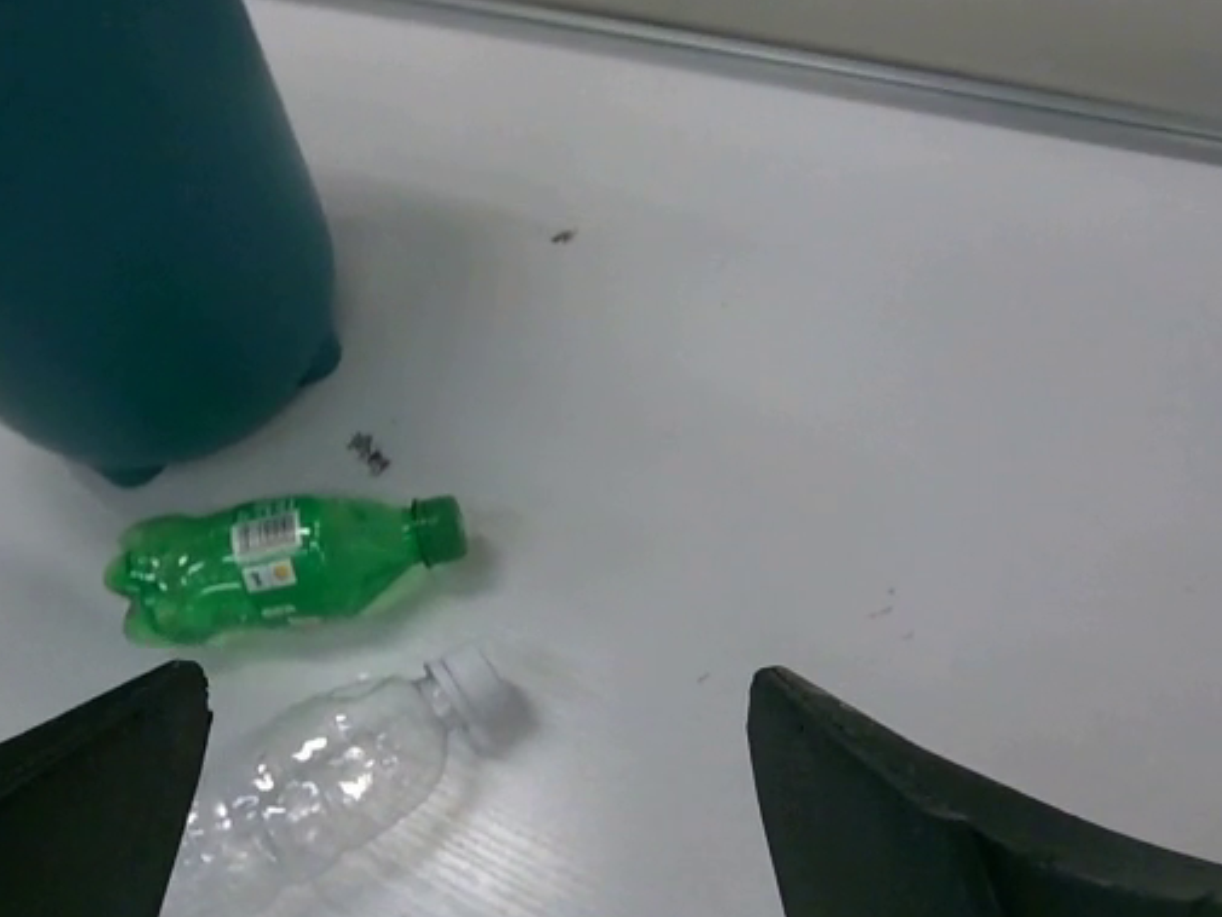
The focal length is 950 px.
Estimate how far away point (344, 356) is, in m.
0.525
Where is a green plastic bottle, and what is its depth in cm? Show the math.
Location: (260, 564)
Edge pixels: (113, 591), (464, 534)
Apparent size = √((464 - 113)² + (591 - 534)²) = 356 px
Real size ≈ 16.1 cm
Depth = focal length × real size / apparent size = 950 × 16.1 / 356 = 43.0 cm
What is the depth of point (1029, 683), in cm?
38.1
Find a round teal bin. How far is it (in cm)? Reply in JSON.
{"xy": [49, 185], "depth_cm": 33.1}
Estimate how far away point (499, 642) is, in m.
0.432
